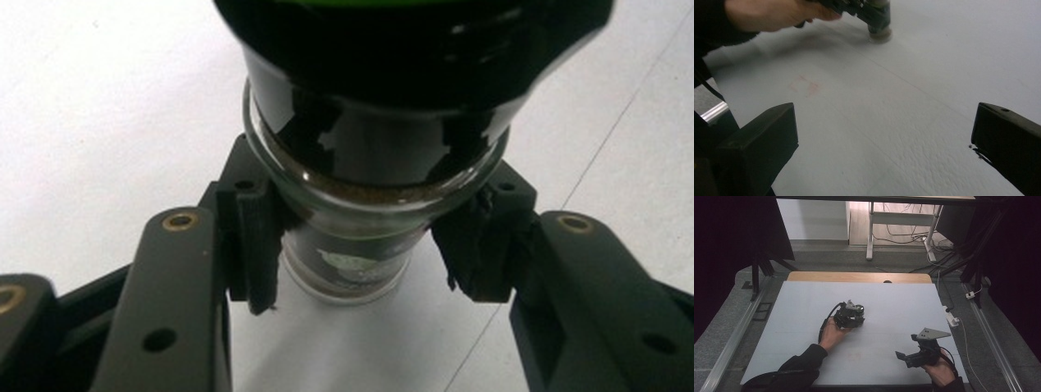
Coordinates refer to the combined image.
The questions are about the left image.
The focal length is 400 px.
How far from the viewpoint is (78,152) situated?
14.3 cm

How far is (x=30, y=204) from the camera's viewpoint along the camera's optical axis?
0.133 metres

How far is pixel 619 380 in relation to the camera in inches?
1.30

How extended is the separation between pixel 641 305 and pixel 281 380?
0.100 metres

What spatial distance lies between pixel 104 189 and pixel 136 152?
17mm

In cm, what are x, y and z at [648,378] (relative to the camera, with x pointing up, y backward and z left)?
(-1.4, -3.3, -2.4)

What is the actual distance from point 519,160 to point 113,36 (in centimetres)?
17.3

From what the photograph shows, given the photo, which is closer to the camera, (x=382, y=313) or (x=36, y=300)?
(x=36, y=300)

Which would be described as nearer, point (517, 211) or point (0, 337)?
point (0, 337)

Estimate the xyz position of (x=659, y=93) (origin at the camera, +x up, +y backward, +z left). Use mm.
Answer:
(42, -171, -129)

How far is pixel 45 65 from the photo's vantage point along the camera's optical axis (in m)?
0.158

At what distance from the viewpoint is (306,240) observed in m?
0.076

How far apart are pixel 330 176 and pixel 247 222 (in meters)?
0.018

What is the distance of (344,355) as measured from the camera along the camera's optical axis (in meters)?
0.121

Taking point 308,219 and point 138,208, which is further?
point 138,208

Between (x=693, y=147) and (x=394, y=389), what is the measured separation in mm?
148

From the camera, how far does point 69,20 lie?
6.61 inches

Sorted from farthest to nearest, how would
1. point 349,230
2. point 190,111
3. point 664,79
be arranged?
point 664,79, point 190,111, point 349,230

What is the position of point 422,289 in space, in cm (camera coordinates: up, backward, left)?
(-3.0, -13.1, -2.4)

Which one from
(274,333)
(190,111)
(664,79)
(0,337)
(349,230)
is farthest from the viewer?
(664,79)

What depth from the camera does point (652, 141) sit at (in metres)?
0.160

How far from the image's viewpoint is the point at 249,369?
11.7cm

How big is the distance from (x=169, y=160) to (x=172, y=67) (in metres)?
0.044
